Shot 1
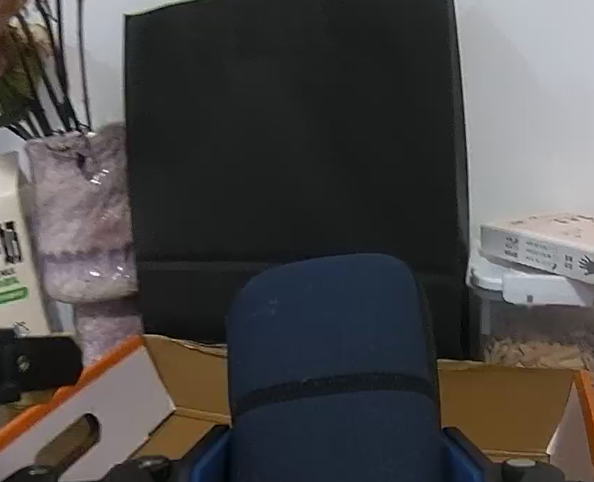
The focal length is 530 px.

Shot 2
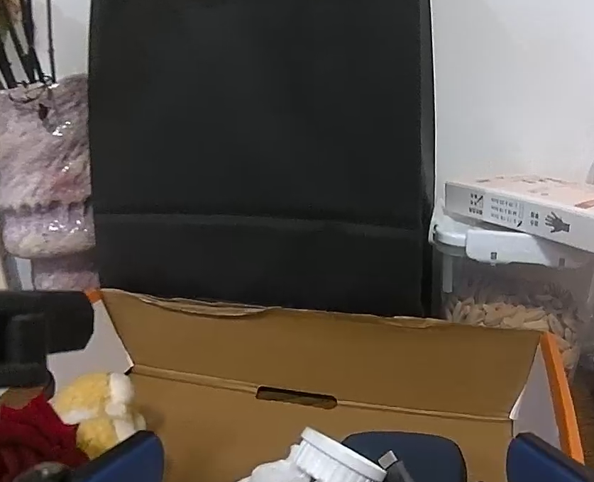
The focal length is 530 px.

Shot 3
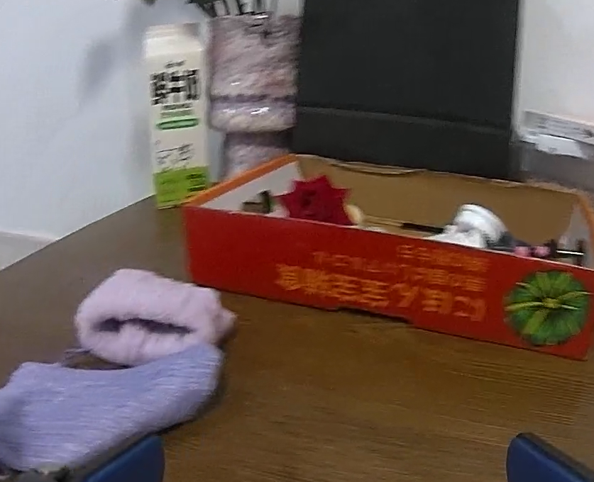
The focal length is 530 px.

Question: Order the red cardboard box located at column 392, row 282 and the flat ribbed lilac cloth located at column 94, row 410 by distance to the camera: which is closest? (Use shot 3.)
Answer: The flat ribbed lilac cloth.

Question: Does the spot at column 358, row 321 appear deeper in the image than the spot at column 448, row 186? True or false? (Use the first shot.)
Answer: False.

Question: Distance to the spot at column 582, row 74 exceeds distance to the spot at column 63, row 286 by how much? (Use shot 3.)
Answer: 115 millimetres.

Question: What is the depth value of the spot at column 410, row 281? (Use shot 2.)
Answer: 326 millimetres.

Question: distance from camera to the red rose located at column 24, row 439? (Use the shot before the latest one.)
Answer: 193 millimetres.

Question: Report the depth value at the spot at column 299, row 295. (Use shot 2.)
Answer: 355 millimetres.

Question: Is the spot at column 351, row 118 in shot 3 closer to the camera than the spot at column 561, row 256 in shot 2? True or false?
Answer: False.

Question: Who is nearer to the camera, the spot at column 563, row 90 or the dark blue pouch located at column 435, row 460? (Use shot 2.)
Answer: The dark blue pouch located at column 435, row 460.

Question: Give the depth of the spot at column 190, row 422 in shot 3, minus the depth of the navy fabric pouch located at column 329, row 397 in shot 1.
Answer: 150 millimetres.

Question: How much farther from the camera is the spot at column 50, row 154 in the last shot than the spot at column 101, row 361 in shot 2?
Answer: 582 millimetres.

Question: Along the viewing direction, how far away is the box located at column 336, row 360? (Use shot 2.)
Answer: 342 millimetres.

